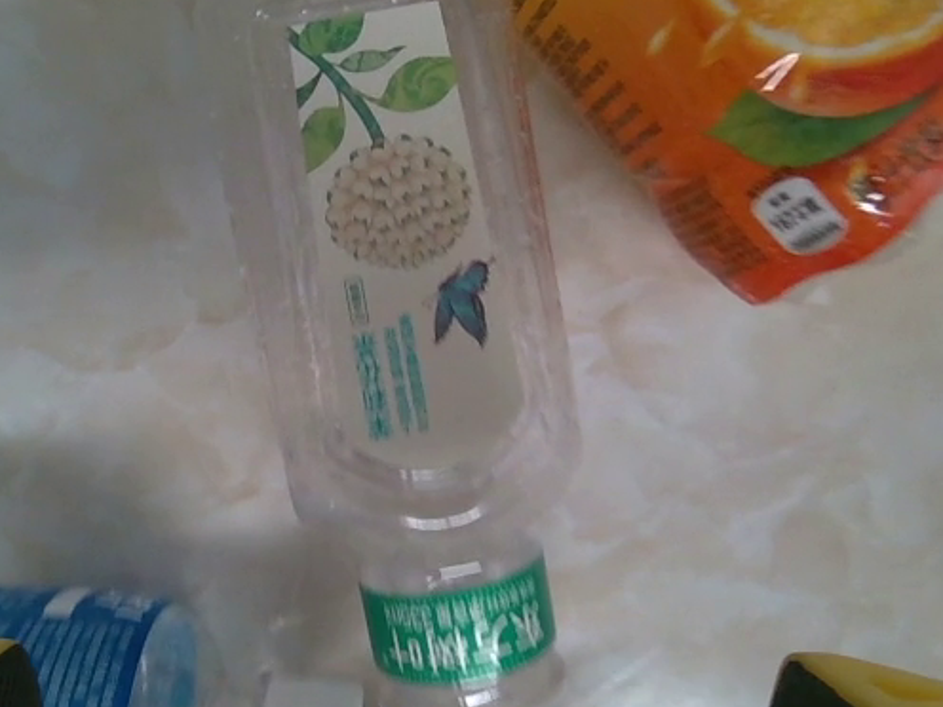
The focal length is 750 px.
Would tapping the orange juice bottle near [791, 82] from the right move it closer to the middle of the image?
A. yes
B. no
A
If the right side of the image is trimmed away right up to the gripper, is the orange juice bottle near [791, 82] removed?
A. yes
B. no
A
